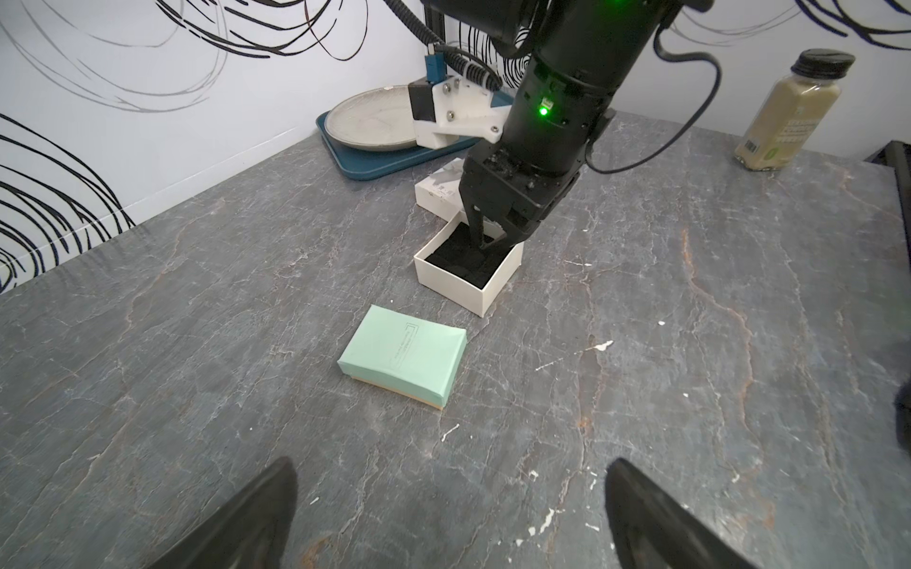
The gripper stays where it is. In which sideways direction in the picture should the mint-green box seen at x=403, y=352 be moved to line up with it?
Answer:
Right
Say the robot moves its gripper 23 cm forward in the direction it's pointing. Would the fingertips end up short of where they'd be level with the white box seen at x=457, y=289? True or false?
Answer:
False
